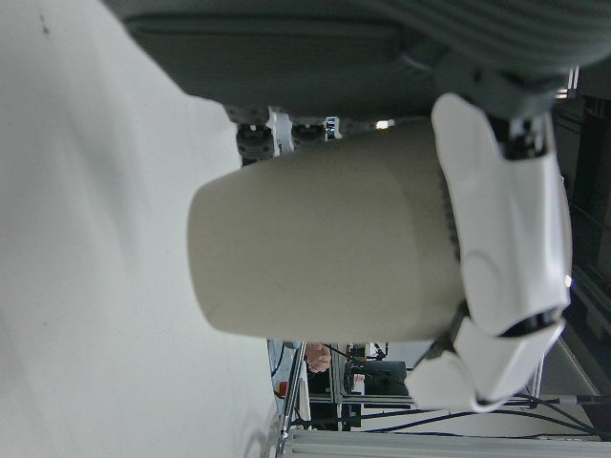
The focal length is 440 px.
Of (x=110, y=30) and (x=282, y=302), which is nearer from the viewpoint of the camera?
(x=282, y=302)

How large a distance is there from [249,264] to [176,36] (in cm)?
5.7

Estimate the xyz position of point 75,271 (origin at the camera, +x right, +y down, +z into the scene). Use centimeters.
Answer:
(-12.5, 2.4, 23.8)

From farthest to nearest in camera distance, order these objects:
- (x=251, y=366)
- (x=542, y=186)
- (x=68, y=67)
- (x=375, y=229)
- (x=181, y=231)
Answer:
(x=251, y=366) > (x=181, y=231) > (x=68, y=67) > (x=375, y=229) > (x=542, y=186)

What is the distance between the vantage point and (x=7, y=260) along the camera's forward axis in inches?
7.64

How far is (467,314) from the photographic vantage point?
0.309ft

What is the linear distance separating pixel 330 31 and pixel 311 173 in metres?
0.044

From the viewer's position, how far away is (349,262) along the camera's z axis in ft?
0.344

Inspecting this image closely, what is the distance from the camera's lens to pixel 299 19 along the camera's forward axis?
74mm

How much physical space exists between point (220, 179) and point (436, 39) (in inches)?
3.14

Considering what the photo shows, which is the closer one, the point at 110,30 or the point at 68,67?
the point at 68,67

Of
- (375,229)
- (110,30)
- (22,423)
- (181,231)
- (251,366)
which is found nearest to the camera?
(375,229)

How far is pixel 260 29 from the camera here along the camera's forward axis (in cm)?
7.6

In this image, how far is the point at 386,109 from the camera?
0.099m

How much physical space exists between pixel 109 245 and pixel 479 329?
237 millimetres

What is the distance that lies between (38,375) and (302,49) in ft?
0.689

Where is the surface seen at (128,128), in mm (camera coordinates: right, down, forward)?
(-118, -65, 292)

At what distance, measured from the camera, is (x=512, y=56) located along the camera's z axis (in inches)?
2.43

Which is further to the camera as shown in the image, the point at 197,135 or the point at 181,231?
the point at 197,135

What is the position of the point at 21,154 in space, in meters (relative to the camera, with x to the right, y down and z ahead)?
(-0.132, -0.034, 0.203)

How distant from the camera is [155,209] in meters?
0.324

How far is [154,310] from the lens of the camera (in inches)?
12.56

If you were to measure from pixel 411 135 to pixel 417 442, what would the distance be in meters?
0.653
